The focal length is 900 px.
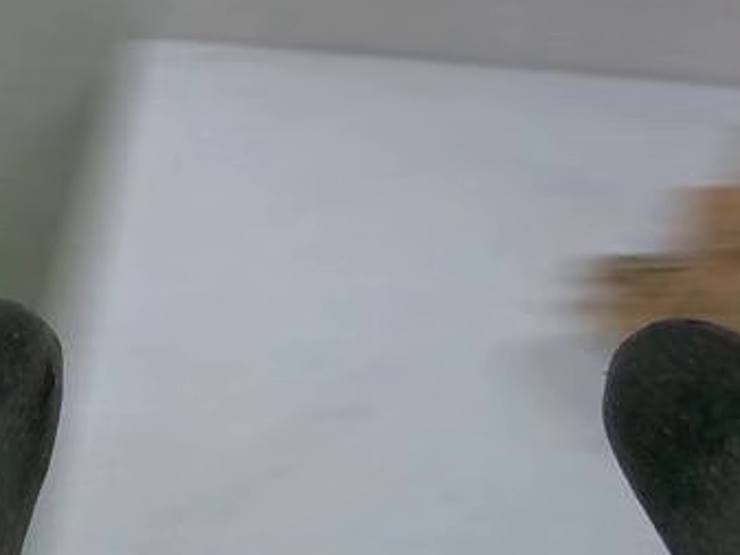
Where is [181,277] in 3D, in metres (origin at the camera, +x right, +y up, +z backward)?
(-0.079, 0.000, -0.364)

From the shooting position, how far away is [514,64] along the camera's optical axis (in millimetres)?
972

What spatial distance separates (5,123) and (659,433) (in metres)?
0.898

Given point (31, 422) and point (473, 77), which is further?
point (473, 77)

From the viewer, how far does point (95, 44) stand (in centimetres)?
86.9

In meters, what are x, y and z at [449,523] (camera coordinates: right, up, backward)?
(0.021, -0.066, -0.244)

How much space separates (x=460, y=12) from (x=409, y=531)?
78.4 centimetres

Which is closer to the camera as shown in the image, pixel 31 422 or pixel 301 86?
pixel 31 422

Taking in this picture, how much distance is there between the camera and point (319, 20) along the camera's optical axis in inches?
35.80

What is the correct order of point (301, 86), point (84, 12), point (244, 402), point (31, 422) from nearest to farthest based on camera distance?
point (31, 422)
point (244, 402)
point (301, 86)
point (84, 12)

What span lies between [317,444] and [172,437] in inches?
1.70

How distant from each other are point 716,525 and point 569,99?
79.2cm

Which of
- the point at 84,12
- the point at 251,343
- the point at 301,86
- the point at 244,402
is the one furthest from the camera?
the point at 84,12

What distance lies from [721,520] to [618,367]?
0.023 metres

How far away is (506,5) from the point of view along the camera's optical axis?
94.7 cm

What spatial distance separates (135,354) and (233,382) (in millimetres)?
37

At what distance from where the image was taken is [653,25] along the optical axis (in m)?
0.994

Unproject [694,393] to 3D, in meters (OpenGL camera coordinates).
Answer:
(0.031, -0.011, -0.090)

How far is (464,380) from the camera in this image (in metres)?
0.319

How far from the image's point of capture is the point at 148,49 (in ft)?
2.705

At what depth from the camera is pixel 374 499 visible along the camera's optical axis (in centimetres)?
24.8

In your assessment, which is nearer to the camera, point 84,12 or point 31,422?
point 31,422

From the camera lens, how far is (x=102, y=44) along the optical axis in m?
0.870
